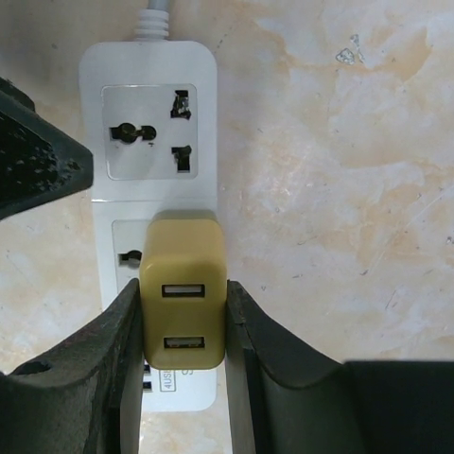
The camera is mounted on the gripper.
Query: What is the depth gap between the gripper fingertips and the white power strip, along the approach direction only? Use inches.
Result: 2.0
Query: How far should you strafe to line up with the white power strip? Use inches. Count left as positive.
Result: +0.6
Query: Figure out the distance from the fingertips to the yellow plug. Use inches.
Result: 1.3
